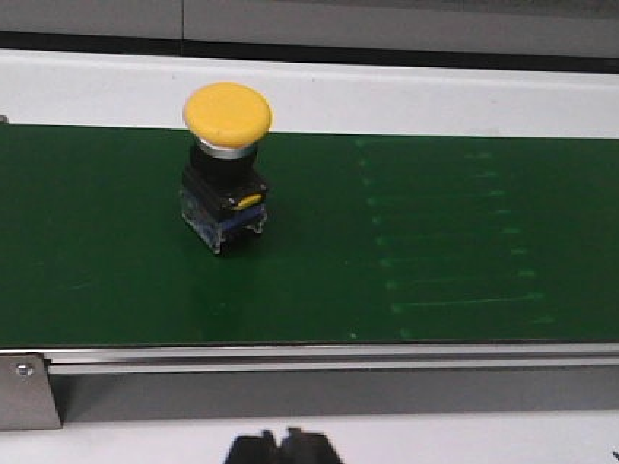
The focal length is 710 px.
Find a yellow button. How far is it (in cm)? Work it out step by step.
Position in the image: (224, 113)
Edge pixels: (191, 96), (264, 133)
Span in pixels = √((264 - 191)² + (133 - 96)²) = 82 px
Actual span ≈ 3.6 cm
Distance = focal length · actual span / span in pixels = 710 · 3.6 / 82 = 31.2 cm
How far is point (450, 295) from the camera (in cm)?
35.6
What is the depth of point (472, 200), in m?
0.40
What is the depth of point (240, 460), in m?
0.11
